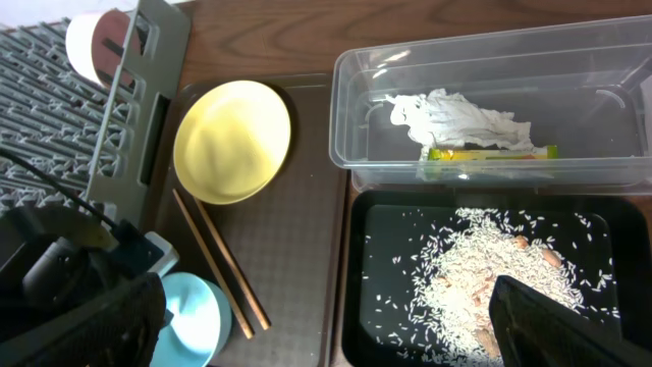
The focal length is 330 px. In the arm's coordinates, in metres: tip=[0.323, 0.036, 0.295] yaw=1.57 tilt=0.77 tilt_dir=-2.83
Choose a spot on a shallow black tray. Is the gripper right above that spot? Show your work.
Shallow black tray: pixel (616, 219)
Spot straight below the gripper: (401, 288)
Error right in the image ≈ 0.215 m
Error up in the image ≈ 0.067 m
Image right, in the arm's axes = (cos(yaw), sin(yaw)) = (cos(1.57), sin(1.57)) = (0.001, 1.000)
Image up, in the arm's axes = (-sin(yaw), cos(yaw)) = (-1.000, 0.001)
Move = error right × image right + error up × image up = 0.215 × (0.001, 1.000) + 0.067 × (-1.000, 0.001) = (-0.067, 0.215) m
Target = tip + move = (0.323, 0.036) + (-0.067, 0.215) = (0.256, 0.251) m
Distance to move = √((-0.067)² + 0.215²) = 0.225 m
Lined up (within 0.02 m)? 0.225 ≥ 0.02, so no
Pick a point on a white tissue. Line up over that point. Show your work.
White tissue: pixel (446, 121)
Spot straight below the gripper: (401, 288)
Error right in the image ≈ 0.064 m
Error up in the image ≈ 0.184 m
Image right, in the arm's axes = (cos(yaw), sin(yaw)) = (cos(1.57), sin(1.57)) = (0.001, 1.000)
Image up, in the arm's axes = (-sin(yaw), cos(yaw)) = (-1.000, 0.001)
Move = error right × image right + error up × image up = 0.064 × (0.001, 1.000) + 0.184 × (-1.000, 0.001) = (-0.184, 0.064) m
Target = tip + move = (0.323, 0.036) + (-0.184, 0.064) = (0.139, 0.100) m
Distance to move = √((-0.184)² + 0.064²) = 0.195 m
Already lined up (within 0.02 m)? 0.195 ≥ 0.02, so no
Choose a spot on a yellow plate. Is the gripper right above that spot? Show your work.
Yellow plate: pixel (231, 142)
Spot straight below the gripper: (401, 288)
Error right in the image ≈ -0.230 m
Error up in the image ≈ 0.202 m
Image right, in the arm's axes = (cos(yaw), sin(yaw)) = (cos(1.57), sin(1.57)) = (0.001, 1.000)
Image up, in the arm's axes = (-sin(yaw), cos(yaw)) = (-1.000, 0.001)
Move = error right × image right + error up × image up = -0.230 × (0.001, 1.000) + 0.202 × (-1.000, 0.001) = (-0.202, -0.230) m
Target = tip + move = (0.323, 0.036) + (-0.202, -0.230) = (0.121, -0.194) m
Distance to move = √((-0.202)² + (-0.230)²) = 0.306 m
Lined up (within 0.02 m)? 0.306 ≥ 0.02, so no
